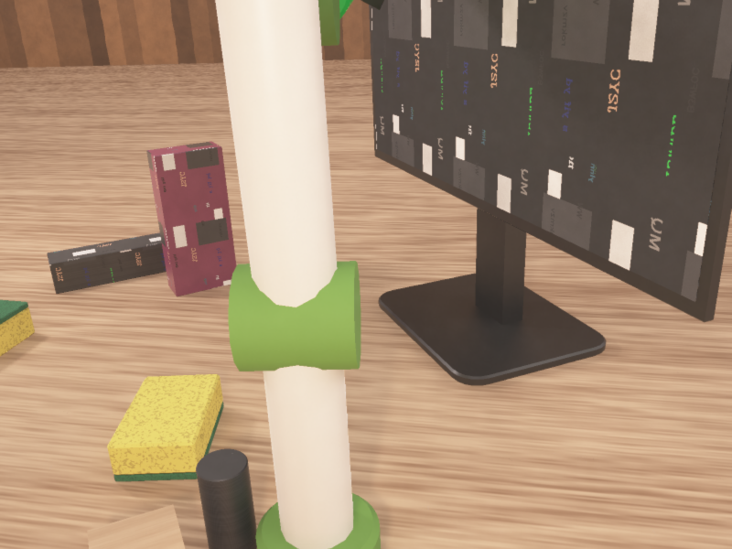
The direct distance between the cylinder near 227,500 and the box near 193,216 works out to 46.7 centimeters.
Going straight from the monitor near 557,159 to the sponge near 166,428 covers 37.9 centimeters.
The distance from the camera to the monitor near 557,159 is 57.7 centimeters.
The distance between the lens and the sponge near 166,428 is 54.2 centimeters.
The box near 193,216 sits 83.7 centimeters from the camera.
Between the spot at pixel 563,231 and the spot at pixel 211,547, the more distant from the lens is the spot at pixel 563,231.
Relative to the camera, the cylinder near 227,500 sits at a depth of 43.8 centimeters.
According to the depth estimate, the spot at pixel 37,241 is 108.1 centimeters from the camera.
